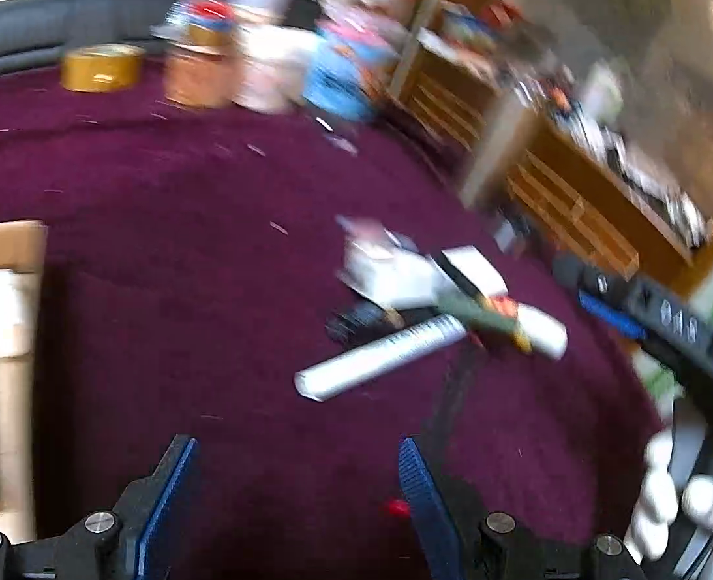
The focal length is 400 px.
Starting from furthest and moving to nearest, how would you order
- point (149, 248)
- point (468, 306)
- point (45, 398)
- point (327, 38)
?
point (327, 38), point (468, 306), point (149, 248), point (45, 398)

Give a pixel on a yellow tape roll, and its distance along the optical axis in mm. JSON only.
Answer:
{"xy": [102, 66], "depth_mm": 384}

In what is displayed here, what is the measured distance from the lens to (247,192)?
0.320 meters

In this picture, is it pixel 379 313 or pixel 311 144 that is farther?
pixel 311 144

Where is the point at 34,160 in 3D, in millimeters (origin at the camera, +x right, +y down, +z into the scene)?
(-282, -131, 263)

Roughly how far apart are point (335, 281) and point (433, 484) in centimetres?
20.3

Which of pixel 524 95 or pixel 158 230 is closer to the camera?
pixel 158 230

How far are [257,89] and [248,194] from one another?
0.211 meters

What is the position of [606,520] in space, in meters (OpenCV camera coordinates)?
(0.192, 0.156, 0.216)

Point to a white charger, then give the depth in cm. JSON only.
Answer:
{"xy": [471, 268], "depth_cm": 30.7}

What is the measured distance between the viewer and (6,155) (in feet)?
0.838

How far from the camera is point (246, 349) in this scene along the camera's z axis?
0.211 metres

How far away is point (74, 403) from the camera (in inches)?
5.88

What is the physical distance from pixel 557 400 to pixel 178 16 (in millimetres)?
1475

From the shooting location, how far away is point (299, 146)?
16.34 inches

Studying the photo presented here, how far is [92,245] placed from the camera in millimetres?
221

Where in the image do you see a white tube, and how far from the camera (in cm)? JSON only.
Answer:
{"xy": [379, 357], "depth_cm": 22.8}

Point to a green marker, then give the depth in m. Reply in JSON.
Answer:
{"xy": [471, 307], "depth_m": 0.272}

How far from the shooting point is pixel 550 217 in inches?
38.76

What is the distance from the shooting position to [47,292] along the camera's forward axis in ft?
0.602

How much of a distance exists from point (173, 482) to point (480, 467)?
0.611 ft
